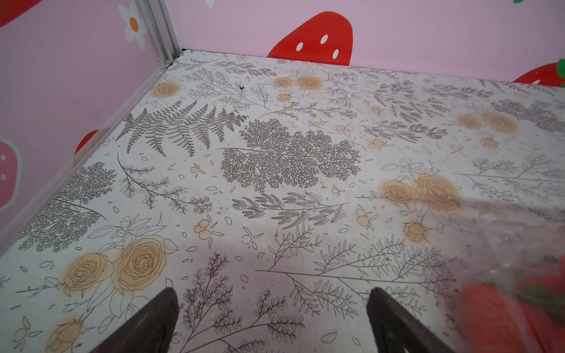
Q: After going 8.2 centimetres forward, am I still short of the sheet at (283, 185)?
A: Yes
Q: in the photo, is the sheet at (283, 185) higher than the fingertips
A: Yes
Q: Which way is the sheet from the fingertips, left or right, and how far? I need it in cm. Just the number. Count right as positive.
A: 0.8
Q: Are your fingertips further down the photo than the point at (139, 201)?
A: Yes
